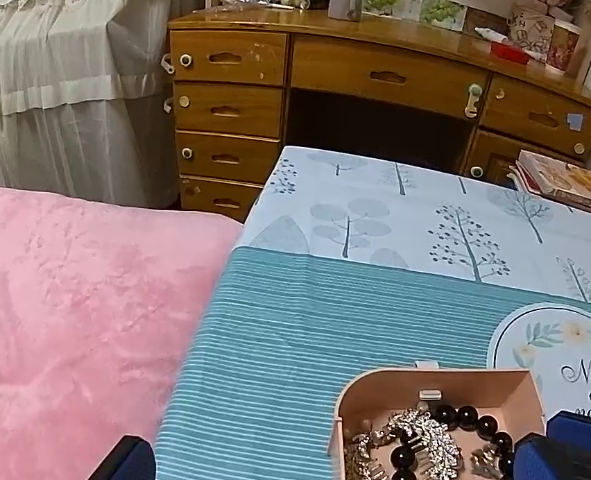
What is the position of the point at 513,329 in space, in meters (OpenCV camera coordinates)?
(0.188, 0.072, 0.328)

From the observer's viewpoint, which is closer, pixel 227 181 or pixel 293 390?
pixel 293 390

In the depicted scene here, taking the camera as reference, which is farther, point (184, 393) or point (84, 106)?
point (84, 106)

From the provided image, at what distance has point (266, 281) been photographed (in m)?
0.358

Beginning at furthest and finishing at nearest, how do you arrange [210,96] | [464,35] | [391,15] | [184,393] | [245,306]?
[391,15] → [464,35] → [210,96] → [245,306] → [184,393]

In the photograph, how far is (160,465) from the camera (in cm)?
22.7

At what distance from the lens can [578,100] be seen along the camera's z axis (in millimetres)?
892

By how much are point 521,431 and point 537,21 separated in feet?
4.522

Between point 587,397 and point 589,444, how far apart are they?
0.183m

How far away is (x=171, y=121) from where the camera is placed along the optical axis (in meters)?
1.322

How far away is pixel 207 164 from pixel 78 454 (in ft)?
3.375

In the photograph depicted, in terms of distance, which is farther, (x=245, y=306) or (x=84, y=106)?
(x=84, y=106)

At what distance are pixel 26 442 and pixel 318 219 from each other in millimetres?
387

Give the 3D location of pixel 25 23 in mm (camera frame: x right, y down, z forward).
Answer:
(-837, -718, 1008)

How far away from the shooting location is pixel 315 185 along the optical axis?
48.3 cm

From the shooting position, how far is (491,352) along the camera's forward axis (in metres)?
0.308

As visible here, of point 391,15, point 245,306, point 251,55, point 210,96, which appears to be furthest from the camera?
point 391,15

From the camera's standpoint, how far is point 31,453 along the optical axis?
0.333 m

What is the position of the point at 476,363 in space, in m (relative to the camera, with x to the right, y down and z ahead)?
(0.140, 0.092, 0.299)

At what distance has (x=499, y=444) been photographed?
229 millimetres

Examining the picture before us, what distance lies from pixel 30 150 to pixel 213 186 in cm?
65.6

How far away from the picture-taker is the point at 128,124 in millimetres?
1165

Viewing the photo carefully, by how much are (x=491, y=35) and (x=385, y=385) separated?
140.1cm
